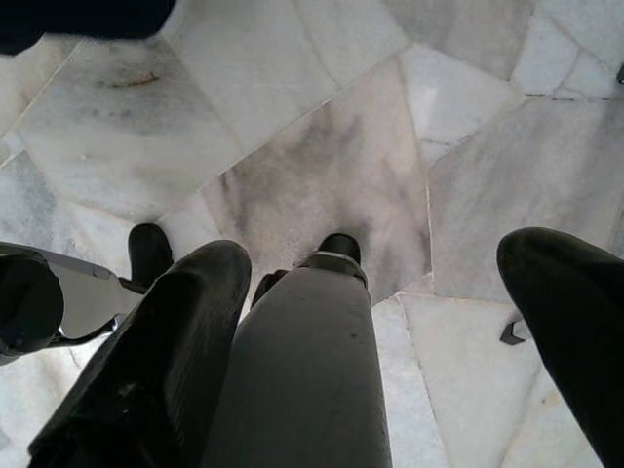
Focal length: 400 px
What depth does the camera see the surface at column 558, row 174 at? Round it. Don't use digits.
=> Fifty-seven centimetres
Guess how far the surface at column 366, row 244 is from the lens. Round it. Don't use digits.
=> Sixty centimetres
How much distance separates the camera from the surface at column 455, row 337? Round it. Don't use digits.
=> Sixty-one centimetres
